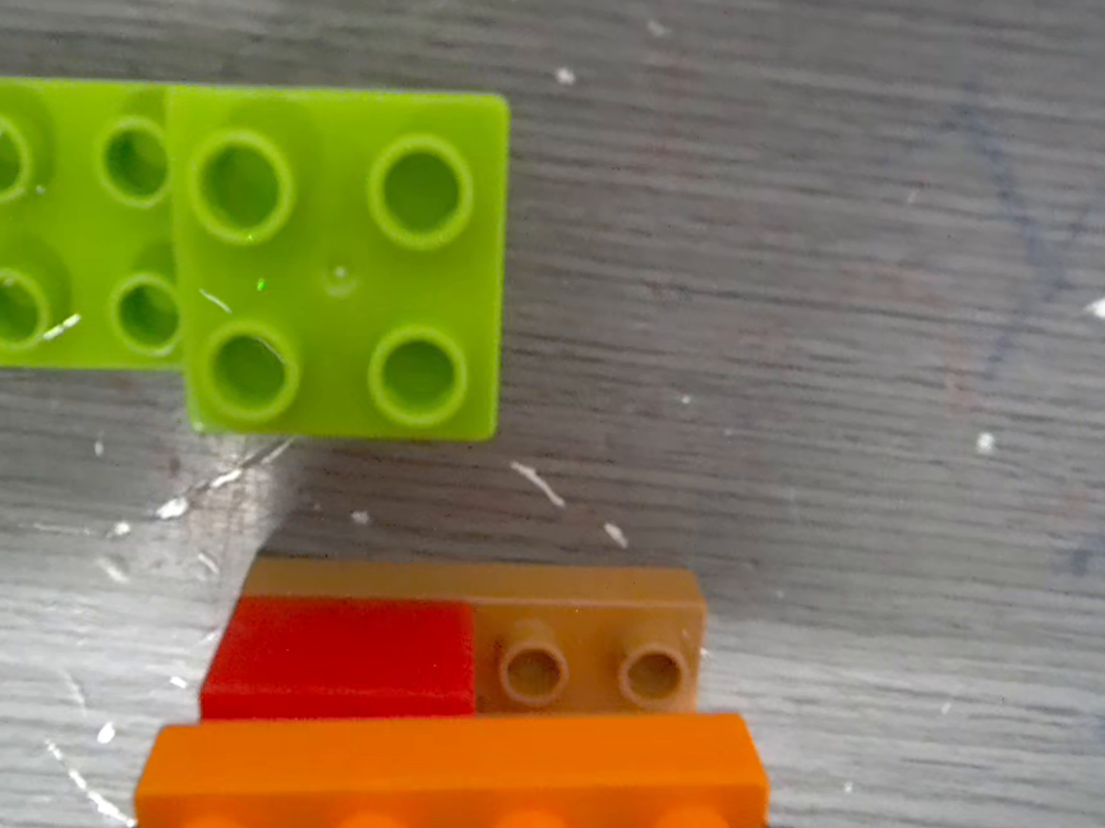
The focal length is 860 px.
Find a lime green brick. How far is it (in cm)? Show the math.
Position in the image: (339, 193)
Opposite edges: (176, 258), (503, 268)
Size in pixels = √((503 − 176)² + (268 − 258)²) = 327 px
Physical size ≈ 3.0 cm
Depth = focal length × physical size / size in pixels = 860 × 3.0 / 327 = 7.9 cm
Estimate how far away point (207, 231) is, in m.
0.08
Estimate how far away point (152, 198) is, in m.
0.09
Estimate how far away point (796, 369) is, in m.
0.11
